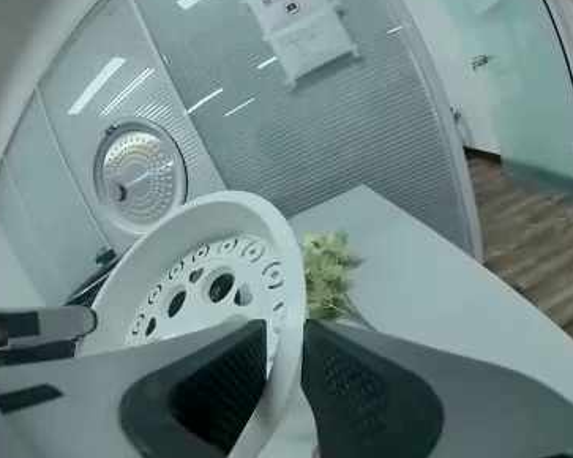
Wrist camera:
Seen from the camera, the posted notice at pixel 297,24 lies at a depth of 80.3 centimetres.
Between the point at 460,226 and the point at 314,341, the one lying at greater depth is the point at 460,226.
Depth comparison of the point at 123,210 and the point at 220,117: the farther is the point at 220,117.
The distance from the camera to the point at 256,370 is 9.8 centimetres.
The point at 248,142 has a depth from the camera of 107.3 centimetres.
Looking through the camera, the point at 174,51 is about 92.0 centimetres away.
